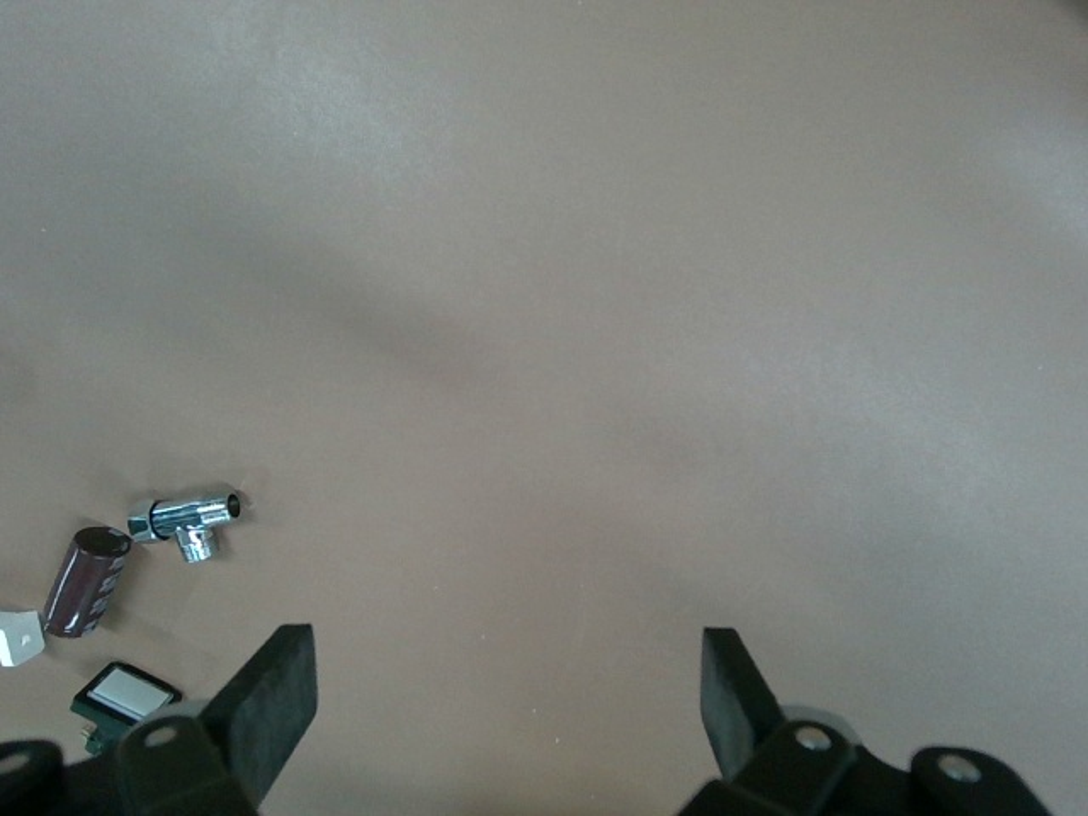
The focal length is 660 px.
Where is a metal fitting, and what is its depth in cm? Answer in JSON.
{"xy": [187, 519], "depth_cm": 37.4}
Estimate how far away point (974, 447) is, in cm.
37.1
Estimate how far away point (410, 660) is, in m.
0.409
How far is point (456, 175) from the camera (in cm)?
35.0
